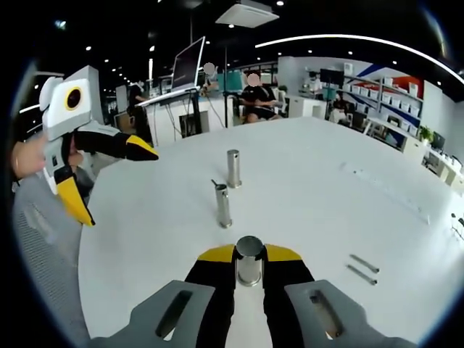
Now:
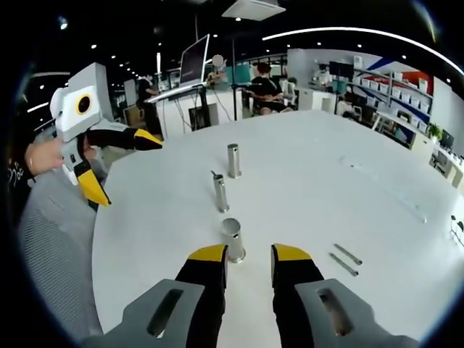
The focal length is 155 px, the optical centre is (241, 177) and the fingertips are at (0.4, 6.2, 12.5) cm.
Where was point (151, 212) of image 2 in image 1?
[142, 227]
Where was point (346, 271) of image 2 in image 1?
[364, 281]
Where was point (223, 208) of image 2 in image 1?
[226, 223]
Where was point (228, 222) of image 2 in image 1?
[246, 241]
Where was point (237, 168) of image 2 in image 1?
[237, 177]
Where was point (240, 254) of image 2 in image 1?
[255, 277]
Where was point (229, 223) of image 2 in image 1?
[247, 243]
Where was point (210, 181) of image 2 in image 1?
[211, 192]
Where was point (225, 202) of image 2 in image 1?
[228, 216]
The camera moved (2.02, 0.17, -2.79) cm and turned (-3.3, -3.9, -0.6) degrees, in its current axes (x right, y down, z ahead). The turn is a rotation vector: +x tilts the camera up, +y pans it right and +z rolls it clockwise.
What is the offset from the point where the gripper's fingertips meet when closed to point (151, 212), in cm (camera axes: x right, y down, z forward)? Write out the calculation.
Match in image 1: (142, 227)
Lens distortion: too large to triangulate
Estimated depth ≈ 23.1 cm
Right of the camera ≈ -15.6 cm
Down from the camera ≈ 6.2 cm
Offset = (right, down, depth) - fingertips = (-15.6, 6.2, 23.1) - (0.4, 6.2, 12.5) = (-16.0, 0.0, 10.6) cm
Between the fingers? no
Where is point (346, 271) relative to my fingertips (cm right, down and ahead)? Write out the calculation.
Match in image 1: (364, 281)
Lens distortion: too large to triangulate
Estimated depth ≈ 13.2 cm
Right of the camera ≈ 13.2 cm
Down from the camera ≈ 11.9 cm
Offset = (right, down, depth) - fingertips = (13.2, 11.9, 13.2) - (0.4, 6.2, 12.5) = (12.8, 5.7, 0.7) cm
Between the fingers? no
